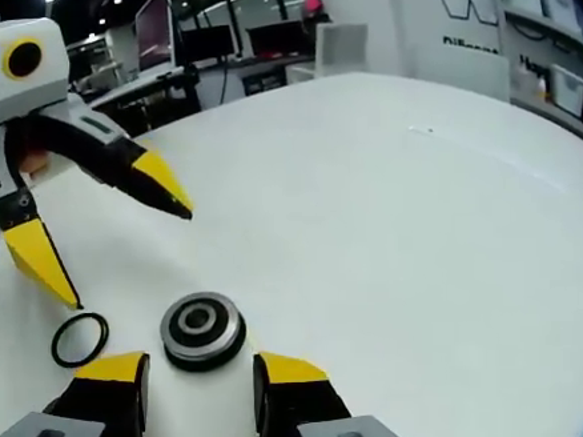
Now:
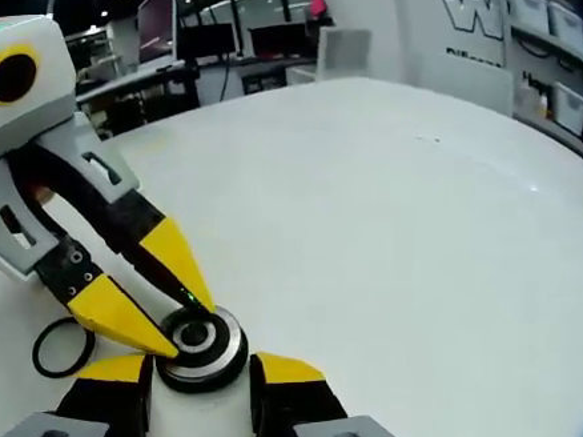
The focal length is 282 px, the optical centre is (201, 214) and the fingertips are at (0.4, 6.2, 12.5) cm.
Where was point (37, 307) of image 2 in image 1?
[55, 302]
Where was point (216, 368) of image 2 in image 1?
[217, 346]
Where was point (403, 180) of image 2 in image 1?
[397, 171]
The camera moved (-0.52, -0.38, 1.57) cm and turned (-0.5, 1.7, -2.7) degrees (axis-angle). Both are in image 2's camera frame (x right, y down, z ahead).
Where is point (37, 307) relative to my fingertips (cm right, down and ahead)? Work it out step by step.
Match in image 1: (55, 302)
Lens distortion: too large to triangulate
Depth ≈ 17.2 cm
Right of the camera ≈ -11.9 cm
Down from the camera ≈ 6.7 cm
Offset = (right, down, depth) − fingertips = (-11.9, 6.7, 17.2) − (0.4, 6.2, 12.5) = (-12.3, 0.5, 4.7) cm
Would the fingertips close on that exact spot? no
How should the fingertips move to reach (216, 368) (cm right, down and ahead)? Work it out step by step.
Match in image 1: (217, 346)
Lens distortion: too large to triangulate
Depth ≈ 10.4 cm
Right of the camera ≈ 0.6 cm
Down from the camera ≈ 6.4 cm
Offset = (right, down, depth) − fingertips = (0.6, 6.4, 10.4) − (0.4, 6.2, 12.5) = (0.2, 0.2, -2.1) cm
Would the fingertips close on that exact spot? yes
